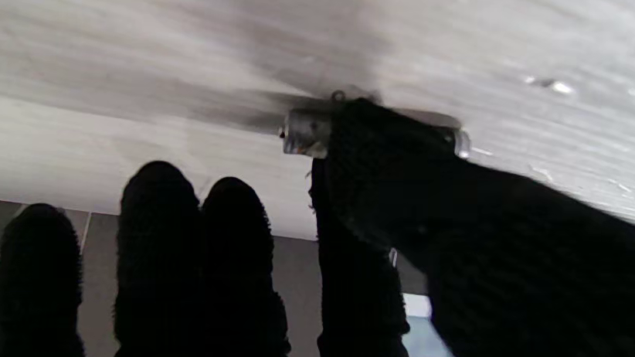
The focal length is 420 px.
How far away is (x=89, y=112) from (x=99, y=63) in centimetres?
3.3

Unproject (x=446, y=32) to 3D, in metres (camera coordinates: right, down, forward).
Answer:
(0.019, -0.022, 0.067)

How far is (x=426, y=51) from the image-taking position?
0.073 metres

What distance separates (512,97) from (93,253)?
41.0 cm

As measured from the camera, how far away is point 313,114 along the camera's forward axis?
94 millimetres

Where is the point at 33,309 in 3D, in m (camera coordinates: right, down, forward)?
(-0.060, 0.027, 0.082)

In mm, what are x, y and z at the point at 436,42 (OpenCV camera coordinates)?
(19, -22, 70)

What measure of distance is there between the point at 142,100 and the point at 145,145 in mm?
40

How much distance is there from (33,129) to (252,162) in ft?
0.234

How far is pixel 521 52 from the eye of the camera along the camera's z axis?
0.072m

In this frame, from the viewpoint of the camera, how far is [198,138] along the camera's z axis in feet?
0.412

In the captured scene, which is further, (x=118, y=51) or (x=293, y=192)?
(x=293, y=192)

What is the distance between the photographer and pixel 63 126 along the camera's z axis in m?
0.121

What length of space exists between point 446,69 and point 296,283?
0.426m

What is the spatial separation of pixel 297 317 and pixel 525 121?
0.417 m

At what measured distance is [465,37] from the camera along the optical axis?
68 millimetres

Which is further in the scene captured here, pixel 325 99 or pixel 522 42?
pixel 325 99

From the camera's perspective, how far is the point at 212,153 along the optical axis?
14.0cm

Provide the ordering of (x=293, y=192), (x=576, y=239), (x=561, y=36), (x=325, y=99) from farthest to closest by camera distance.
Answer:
(x=293, y=192), (x=325, y=99), (x=561, y=36), (x=576, y=239)

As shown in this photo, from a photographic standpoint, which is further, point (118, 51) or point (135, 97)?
point (135, 97)

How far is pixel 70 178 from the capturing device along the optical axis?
0.195 metres

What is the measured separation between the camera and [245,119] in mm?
107

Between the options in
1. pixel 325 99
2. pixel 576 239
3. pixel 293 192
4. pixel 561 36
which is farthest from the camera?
pixel 293 192
